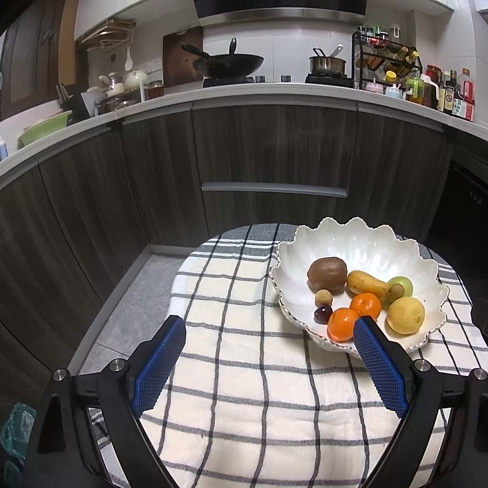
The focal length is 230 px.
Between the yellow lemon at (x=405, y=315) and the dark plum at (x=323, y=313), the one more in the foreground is the yellow lemon.
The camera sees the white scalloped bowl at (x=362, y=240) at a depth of 41.9 centimetres.
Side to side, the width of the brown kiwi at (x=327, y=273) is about 6.3 centimetres.
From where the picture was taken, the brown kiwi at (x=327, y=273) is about 33.9 centimetres away.
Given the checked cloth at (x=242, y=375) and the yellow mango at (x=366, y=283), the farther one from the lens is the yellow mango.
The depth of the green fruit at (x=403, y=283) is 31.3 centimetres.
